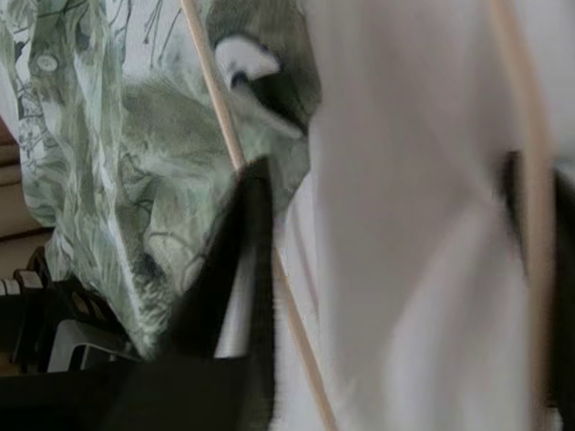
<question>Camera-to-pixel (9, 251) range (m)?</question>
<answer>1.192 m</answer>
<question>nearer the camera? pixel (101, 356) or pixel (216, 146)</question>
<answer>pixel (216, 146)</answer>
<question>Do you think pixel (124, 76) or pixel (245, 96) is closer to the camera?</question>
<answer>pixel (245, 96)</answer>
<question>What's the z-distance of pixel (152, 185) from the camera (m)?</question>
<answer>0.231 m</answer>
